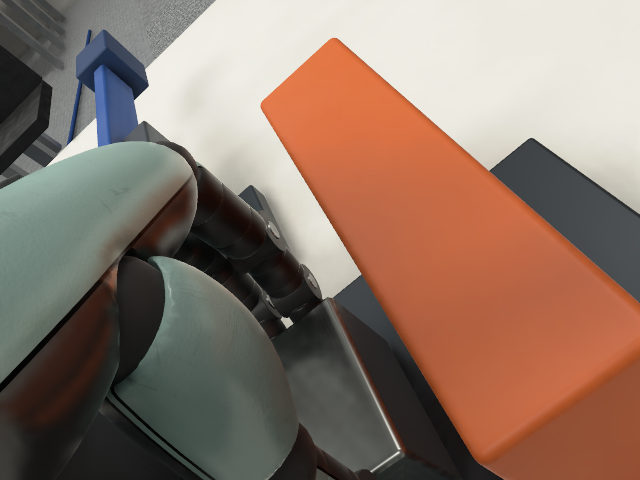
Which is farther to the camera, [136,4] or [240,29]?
[136,4]

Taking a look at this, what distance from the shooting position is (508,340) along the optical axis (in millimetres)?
77

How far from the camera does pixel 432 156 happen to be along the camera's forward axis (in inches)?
4.15

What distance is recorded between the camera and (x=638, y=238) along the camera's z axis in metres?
0.171

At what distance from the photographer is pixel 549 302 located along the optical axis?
0.077 m

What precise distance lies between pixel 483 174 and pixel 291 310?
10.6cm

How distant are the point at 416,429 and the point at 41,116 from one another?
2.255 metres

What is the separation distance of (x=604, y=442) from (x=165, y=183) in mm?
91

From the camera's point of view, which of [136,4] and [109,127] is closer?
[109,127]

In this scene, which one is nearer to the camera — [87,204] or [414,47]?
[87,204]

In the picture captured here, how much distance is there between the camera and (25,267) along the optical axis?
0.070m

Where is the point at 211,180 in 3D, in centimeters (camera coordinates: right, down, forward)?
(-2.9, -1.6, 14.6)

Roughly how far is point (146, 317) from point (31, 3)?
589.4 cm

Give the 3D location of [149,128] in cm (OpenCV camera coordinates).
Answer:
(-10.4, -6.8, 33.0)

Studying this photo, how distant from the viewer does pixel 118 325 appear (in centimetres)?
8.0

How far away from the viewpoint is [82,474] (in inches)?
5.87

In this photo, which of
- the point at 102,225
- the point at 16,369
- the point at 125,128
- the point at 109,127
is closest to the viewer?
the point at 16,369

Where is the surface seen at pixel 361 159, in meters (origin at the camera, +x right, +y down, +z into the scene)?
(0.009, -0.018, 0.118)

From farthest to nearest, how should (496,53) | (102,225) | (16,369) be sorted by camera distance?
(496,53) → (102,225) → (16,369)

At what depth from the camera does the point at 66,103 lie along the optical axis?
3.835 m

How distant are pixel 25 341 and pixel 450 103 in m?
0.282

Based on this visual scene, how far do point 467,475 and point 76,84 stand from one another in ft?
14.335

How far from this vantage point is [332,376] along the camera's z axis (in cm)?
16.2
